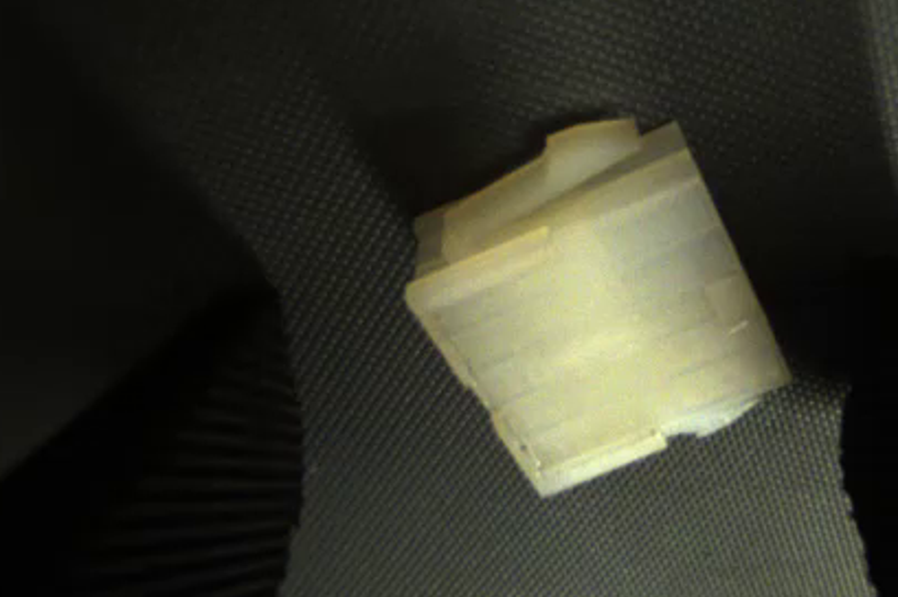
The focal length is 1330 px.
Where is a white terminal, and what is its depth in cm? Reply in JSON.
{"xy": [580, 290], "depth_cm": 11.2}
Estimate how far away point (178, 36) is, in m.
0.106
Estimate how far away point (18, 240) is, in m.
0.114
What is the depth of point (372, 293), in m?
0.119
